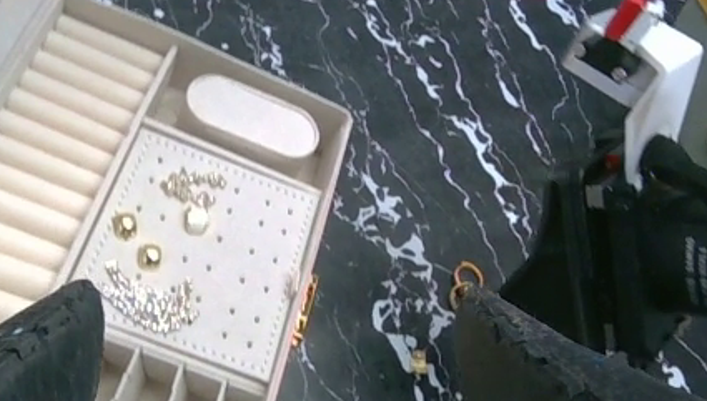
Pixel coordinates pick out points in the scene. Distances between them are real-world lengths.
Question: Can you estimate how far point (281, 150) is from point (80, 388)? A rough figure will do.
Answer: 0.24 m

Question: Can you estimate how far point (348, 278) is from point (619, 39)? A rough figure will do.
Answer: 0.21 m

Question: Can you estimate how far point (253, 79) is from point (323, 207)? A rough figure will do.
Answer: 0.08 m

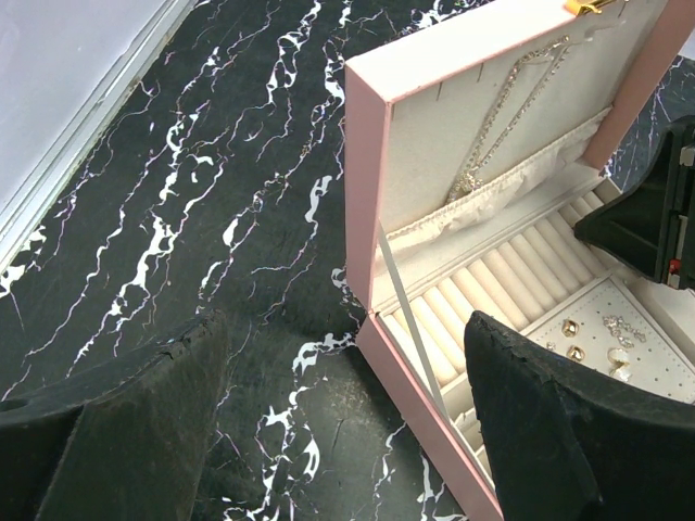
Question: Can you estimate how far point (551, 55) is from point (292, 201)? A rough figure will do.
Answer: 0.25 m

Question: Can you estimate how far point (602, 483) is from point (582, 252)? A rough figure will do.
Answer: 0.32 m

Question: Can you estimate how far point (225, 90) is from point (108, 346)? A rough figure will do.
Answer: 0.26 m

